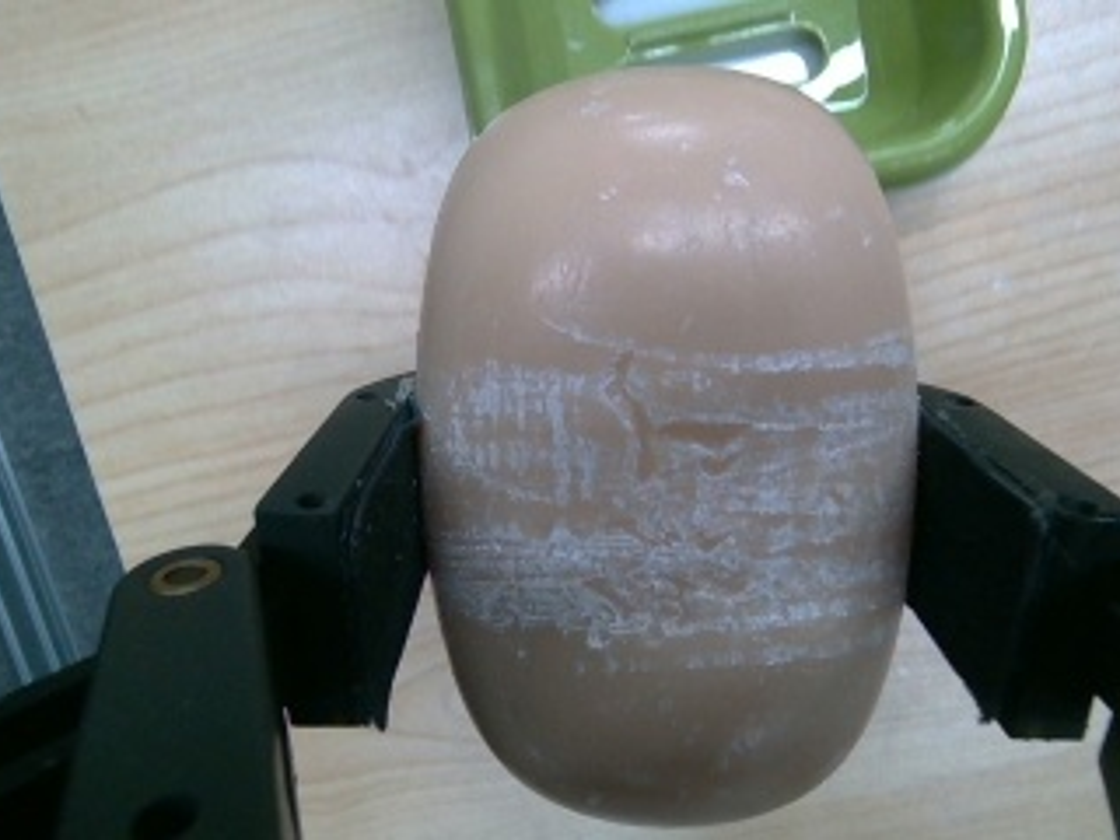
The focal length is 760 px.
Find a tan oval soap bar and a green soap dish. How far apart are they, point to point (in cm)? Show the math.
Tan oval soap bar: at (666, 379), depth ≈ 6.9 cm
Green soap dish: at (904, 61), depth ≈ 14.7 cm
Offset in the image plane ≈ 8.6 cm
Depth offset = 14.7 − 6.9 = 7.8 cm
Straight-line distance = √(offset in the image plane² + depth offset²) = √(8.6² + 7.8²) = 11.6 cm
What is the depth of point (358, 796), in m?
0.184
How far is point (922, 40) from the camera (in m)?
0.143
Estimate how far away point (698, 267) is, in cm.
6.9
